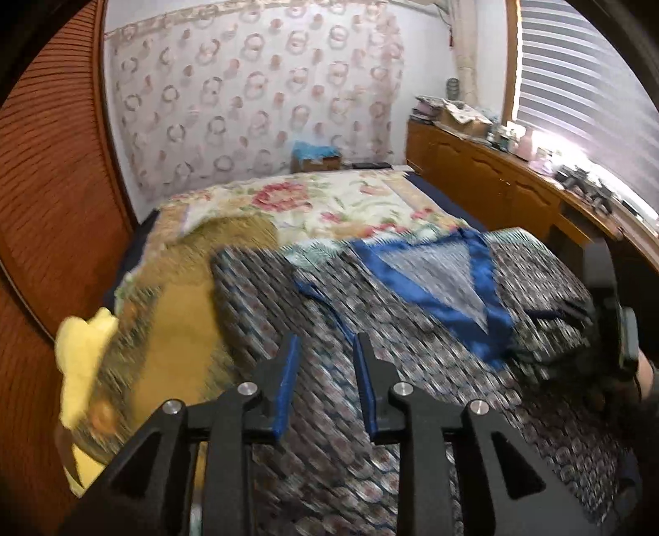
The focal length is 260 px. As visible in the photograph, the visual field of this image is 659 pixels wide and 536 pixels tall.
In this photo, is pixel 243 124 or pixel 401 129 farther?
pixel 401 129

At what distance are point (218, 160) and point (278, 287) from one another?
1.85m

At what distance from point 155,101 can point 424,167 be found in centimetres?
218.9

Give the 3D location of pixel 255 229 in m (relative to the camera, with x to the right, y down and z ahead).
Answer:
(-0.088, -0.047, 0.295)

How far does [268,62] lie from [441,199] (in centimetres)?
149.7

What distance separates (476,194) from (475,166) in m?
0.19

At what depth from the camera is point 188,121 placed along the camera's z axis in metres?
1.41

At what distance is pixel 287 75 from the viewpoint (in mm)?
1451

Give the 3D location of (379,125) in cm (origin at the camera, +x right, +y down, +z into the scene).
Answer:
(41.3, -118.3, 186.5)

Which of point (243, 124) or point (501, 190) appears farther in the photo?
point (243, 124)

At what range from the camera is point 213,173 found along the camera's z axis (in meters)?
1.72

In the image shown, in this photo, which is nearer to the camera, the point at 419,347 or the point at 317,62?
the point at 419,347

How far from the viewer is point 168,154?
149.1 centimetres

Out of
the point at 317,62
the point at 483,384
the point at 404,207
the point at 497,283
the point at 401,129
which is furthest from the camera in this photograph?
the point at 401,129

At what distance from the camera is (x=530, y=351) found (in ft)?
0.65

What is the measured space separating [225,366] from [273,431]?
122mm

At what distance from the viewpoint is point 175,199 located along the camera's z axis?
3.499 feet

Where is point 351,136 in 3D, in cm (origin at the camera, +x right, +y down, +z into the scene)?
(17.8, -106.3, 187.2)

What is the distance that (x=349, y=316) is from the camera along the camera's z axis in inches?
10.13

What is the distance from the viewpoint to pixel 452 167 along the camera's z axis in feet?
5.32

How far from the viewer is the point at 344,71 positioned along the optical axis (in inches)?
59.91

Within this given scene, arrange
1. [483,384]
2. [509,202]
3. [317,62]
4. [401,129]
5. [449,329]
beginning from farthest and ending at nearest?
[401,129], [317,62], [509,202], [449,329], [483,384]

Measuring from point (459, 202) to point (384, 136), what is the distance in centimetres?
85.3
